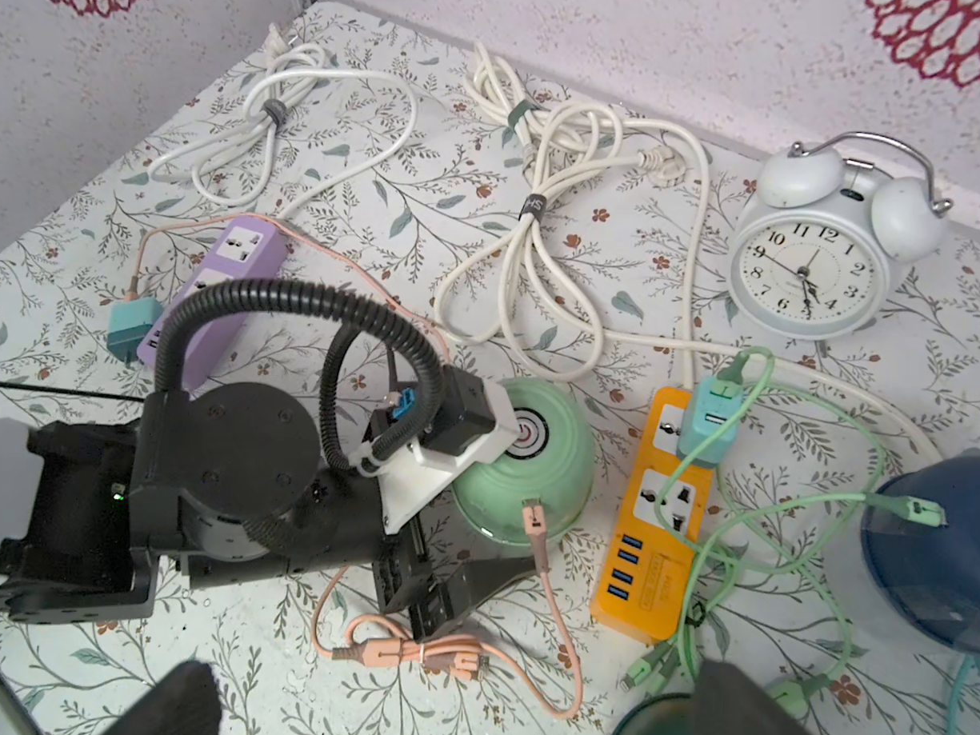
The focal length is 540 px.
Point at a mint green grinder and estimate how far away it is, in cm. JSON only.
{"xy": [546, 465], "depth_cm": 28.6}
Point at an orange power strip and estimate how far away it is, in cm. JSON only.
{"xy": [636, 602], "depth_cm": 33.0}
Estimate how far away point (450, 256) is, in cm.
50.8
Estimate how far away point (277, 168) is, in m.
0.585
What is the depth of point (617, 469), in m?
0.400
